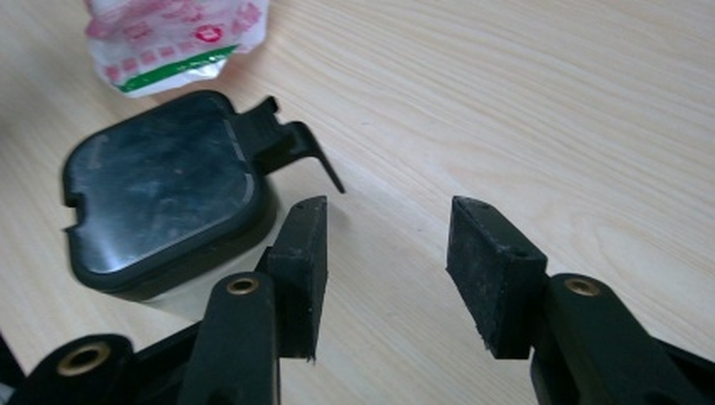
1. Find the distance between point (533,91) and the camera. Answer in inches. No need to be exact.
10 inches
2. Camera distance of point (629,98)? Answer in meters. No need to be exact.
0.24 meters
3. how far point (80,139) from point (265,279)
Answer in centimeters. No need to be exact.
28 centimeters
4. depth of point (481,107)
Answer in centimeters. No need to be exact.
25 centimeters
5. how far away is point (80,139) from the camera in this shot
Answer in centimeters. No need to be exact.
27 centimeters
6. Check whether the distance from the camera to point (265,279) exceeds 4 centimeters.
Yes
